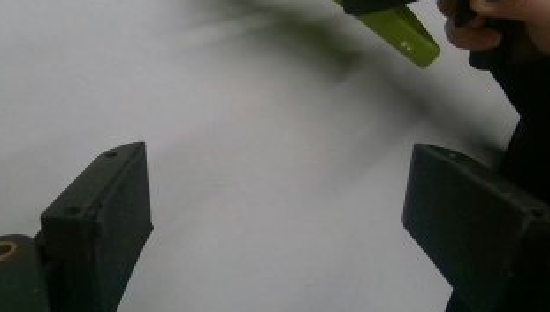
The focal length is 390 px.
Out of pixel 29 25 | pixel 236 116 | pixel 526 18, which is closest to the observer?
pixel 29 25

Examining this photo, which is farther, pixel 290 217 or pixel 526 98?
pixel 526 98

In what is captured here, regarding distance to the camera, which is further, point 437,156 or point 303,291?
point 303,291

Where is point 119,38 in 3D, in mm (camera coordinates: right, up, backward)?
(-79, 60, -189)

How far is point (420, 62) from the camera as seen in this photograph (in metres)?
0.238

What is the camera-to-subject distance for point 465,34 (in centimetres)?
25.8

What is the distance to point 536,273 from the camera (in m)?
0.073

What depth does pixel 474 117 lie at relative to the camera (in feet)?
1.204

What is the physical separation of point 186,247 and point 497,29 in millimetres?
234

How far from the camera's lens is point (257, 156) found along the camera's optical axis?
0.660 ft

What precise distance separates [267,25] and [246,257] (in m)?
0.164

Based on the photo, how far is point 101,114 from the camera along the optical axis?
0.163 meters

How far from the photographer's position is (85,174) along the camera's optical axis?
0.077m

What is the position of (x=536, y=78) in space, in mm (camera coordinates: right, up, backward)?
(181, 53, -284)

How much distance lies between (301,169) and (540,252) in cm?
14.7

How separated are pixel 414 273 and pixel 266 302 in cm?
10.3

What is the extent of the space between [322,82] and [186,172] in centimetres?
13.1

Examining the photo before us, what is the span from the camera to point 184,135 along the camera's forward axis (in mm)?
182

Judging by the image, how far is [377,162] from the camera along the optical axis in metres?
0.256

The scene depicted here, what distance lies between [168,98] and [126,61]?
0.028 meters

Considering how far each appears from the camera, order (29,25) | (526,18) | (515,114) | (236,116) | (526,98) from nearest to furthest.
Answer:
1. (29,25)
2. (236,116)
3. (526,18)
4. (526,98)
5. (515,114)

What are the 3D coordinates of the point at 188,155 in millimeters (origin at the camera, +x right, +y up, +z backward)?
(-41, 0, -178)

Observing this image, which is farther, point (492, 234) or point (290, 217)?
point (290, 217)
